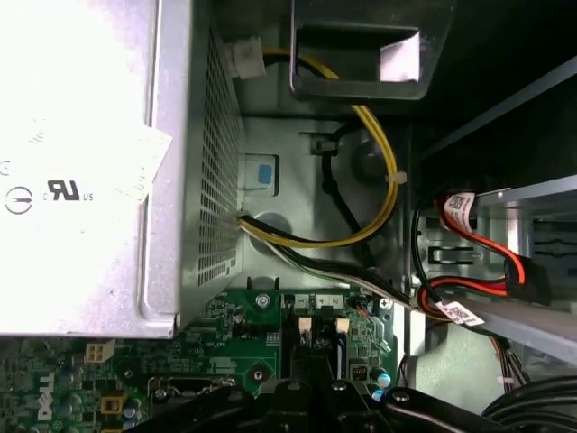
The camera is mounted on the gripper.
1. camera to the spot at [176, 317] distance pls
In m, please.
Roughly 0.072 meters.
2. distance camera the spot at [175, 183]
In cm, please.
Estimated at 7.2 centimeters.
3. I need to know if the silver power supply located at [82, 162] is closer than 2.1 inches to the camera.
No
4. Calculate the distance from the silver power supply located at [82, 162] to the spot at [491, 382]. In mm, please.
Roughly 264 millimeters in a straight line.
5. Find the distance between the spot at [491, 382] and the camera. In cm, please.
Somewhere near 23.1 centimeters.
